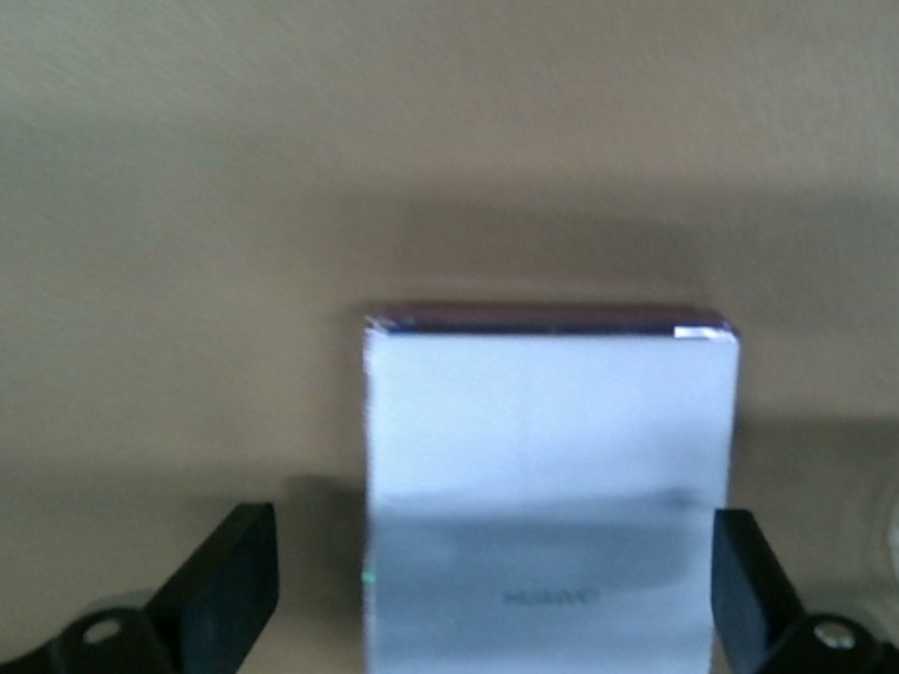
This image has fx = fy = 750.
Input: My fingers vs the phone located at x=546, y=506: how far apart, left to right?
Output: 10 mm to the right.
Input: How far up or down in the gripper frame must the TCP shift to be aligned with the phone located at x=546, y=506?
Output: 9 mm up.
